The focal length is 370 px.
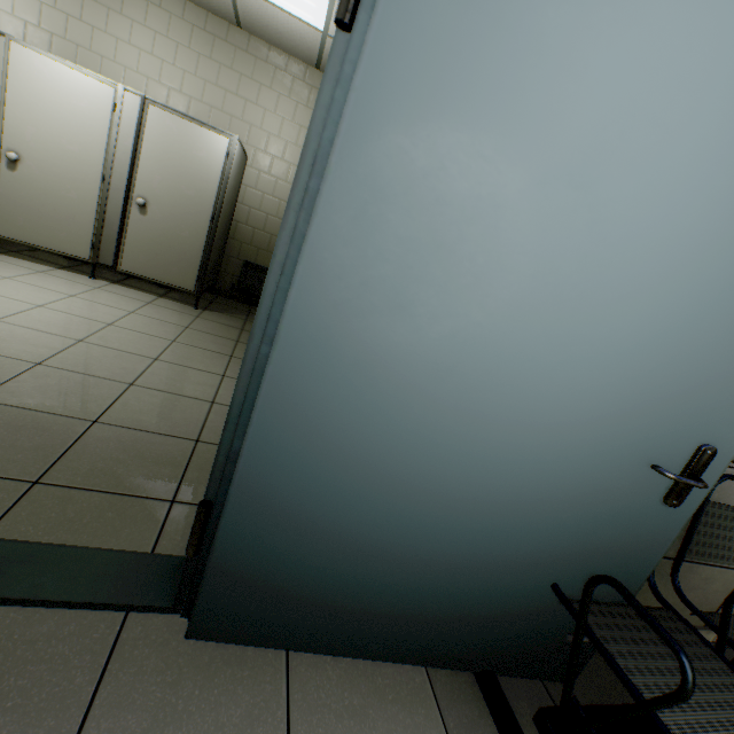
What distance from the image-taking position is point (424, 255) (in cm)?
83

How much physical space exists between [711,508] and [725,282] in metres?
1.05

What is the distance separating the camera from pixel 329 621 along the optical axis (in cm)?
115

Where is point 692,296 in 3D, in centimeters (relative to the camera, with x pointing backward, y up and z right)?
(-95, 18, 84)

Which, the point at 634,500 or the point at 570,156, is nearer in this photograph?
the point at 570,156

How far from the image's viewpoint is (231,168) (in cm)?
402

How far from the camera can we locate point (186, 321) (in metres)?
3.89

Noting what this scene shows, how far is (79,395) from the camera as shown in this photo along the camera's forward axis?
206 centimetres

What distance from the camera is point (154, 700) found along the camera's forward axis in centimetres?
96

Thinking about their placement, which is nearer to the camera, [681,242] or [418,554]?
[681,242]

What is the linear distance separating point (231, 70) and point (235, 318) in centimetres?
316

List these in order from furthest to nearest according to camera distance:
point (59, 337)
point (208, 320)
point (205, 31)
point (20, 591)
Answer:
point (205, 31) → point (208, 320) → point (59, 337) → point (20, 591)

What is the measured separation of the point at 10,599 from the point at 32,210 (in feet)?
13.9

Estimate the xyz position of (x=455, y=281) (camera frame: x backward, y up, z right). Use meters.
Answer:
(-0.86, 0.20, 0.21)

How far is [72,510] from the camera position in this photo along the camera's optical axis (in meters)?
1.39

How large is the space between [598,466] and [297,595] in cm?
98

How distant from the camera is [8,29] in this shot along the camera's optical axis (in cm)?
414

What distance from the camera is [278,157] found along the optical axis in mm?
5113

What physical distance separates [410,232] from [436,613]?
117 centimetres

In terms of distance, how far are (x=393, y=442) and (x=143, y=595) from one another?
96 cm

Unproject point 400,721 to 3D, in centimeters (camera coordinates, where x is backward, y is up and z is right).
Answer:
(-112, -108, 10)

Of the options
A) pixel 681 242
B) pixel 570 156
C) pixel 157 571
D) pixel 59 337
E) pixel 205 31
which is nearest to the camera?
pixel 570 156

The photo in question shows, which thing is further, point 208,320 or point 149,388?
point 208,320
